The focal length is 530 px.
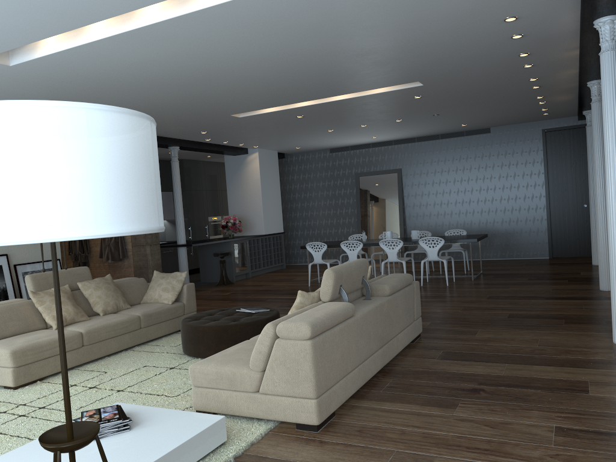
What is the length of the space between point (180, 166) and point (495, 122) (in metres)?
7.71

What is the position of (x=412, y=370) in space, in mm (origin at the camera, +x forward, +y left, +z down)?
(4466, -874, 1171)

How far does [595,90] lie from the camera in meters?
7.32

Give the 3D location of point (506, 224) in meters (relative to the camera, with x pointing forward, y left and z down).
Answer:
(12.02, -4.46, -0.16)

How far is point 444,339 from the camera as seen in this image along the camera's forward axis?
17.7 ft

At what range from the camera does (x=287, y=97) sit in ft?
24.3

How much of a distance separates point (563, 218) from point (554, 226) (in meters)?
0.25

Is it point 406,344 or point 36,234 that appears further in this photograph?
point 406,344

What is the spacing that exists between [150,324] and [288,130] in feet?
17.6

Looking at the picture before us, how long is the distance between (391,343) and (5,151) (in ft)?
12.6

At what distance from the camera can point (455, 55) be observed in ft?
19.3

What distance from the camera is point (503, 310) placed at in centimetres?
662

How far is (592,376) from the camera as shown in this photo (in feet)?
13.2

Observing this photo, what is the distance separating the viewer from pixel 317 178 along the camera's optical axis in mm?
14040

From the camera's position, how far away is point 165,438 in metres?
2.98

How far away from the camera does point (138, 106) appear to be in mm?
7285

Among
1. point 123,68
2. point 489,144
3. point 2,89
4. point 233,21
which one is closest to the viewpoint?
point 233,21

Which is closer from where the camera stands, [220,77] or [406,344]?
[406,344]

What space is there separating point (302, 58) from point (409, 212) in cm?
796

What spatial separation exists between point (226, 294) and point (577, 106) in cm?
742

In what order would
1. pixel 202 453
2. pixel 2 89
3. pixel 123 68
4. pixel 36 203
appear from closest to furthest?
pixel 36 203, pixel 202 453, pixel 123 68, pixel 2 89

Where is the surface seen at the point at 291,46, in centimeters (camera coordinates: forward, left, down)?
(514, 16, -178)

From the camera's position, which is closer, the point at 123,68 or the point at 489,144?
the point at 123,68
